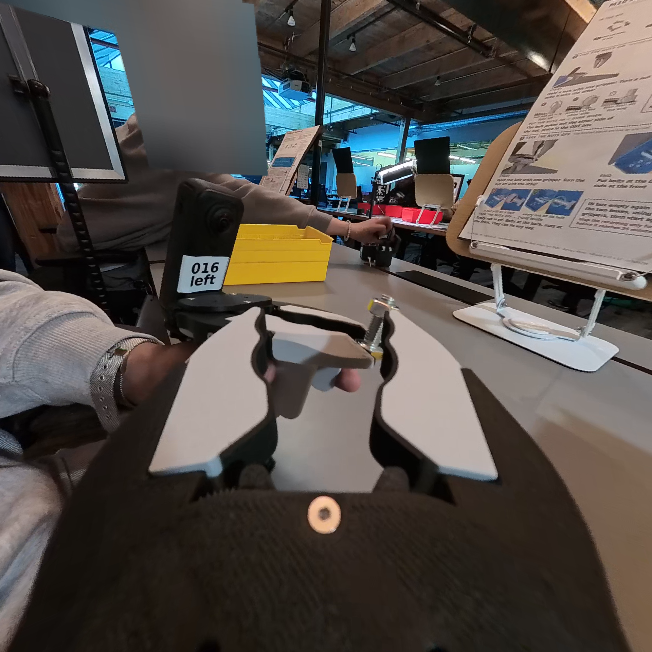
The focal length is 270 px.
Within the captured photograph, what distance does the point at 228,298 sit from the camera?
0.215 m

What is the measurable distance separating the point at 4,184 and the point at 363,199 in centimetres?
353.6

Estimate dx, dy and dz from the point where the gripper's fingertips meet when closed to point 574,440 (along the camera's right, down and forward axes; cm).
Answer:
(24.9, 12.2, 12.8)

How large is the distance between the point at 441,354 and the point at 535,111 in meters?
0.585

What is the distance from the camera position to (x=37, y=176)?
0.586m

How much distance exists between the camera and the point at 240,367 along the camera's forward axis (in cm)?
9.0

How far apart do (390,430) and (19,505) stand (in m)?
0.270

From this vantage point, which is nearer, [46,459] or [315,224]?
[46,459]

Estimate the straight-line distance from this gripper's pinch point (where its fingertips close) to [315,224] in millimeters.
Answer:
719

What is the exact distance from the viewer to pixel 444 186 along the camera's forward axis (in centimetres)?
196.1

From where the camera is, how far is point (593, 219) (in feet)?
1.186

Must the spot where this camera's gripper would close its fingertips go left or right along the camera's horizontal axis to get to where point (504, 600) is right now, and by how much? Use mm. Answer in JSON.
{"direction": "right", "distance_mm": 27}

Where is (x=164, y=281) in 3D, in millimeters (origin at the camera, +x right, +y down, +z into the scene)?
(-126, -35, 214)

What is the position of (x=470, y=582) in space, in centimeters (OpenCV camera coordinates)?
(2.3, 4.0, 4.3)

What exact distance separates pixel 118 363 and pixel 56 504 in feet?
0.350

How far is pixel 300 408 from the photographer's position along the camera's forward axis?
0.166 meters

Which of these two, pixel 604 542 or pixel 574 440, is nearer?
pixel 604 542

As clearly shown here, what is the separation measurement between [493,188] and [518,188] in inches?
1.58

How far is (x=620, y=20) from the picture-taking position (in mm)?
414

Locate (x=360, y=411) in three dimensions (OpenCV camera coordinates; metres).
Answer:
(0.037, 0.090, 0.288)

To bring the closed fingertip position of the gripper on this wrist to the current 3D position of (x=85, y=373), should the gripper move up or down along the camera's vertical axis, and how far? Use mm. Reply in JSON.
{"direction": "down", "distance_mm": 45}

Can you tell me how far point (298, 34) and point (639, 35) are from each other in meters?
6.574

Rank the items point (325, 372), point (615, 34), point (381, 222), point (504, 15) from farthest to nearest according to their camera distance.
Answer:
1. point (504, 15)
2. point (381, 222)
3. point (615, 34)
4. point (325, 372)

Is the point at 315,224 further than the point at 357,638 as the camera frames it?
Yes

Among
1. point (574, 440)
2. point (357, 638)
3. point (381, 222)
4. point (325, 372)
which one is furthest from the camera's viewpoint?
point (381, 222)

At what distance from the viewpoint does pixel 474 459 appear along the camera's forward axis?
0.065 m

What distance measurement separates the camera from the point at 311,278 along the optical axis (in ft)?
2.177
